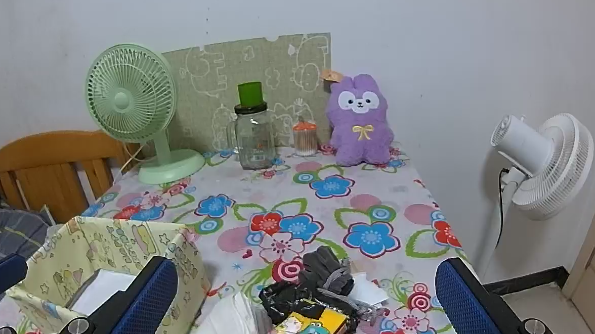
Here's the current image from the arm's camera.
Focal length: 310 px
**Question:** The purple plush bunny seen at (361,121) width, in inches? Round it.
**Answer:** 5 in

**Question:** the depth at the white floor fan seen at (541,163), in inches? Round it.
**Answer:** 23 in

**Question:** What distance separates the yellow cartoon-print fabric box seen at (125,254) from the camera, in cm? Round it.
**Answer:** 34 cm

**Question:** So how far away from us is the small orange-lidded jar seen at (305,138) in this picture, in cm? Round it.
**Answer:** 71 cm

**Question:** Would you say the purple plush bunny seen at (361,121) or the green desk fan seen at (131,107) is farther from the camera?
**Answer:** the purple plush bunny

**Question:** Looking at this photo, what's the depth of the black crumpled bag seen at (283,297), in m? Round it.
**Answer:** 0.30 m

